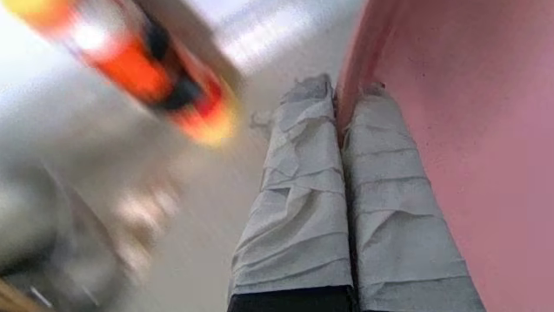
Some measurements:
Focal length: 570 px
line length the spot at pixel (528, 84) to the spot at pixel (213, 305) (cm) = 33.3
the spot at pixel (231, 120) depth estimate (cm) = 50.8
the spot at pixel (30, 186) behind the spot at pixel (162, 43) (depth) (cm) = 15.5
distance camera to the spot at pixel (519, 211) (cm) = 17.4
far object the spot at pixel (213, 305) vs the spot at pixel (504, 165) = spot at pixel (213, 305)
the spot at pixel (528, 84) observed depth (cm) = 16.9
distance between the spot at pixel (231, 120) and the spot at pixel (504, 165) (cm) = 35.6
